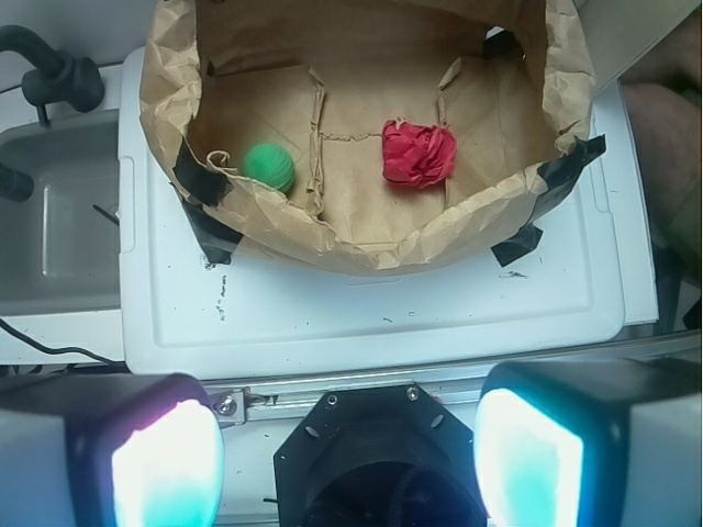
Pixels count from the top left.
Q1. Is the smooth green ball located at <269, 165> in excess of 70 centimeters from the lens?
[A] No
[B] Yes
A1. [A]

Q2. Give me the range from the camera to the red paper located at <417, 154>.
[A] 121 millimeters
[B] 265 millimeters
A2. [B]

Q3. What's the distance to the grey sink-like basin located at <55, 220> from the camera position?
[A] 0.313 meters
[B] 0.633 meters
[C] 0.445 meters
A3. [A]

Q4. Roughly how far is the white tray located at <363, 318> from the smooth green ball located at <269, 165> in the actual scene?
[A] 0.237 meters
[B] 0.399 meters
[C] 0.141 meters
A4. [C]

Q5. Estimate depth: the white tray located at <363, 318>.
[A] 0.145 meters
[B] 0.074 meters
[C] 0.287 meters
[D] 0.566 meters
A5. [C]

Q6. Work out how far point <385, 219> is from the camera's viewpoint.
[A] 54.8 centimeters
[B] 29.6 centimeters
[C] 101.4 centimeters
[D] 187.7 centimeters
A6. [B]

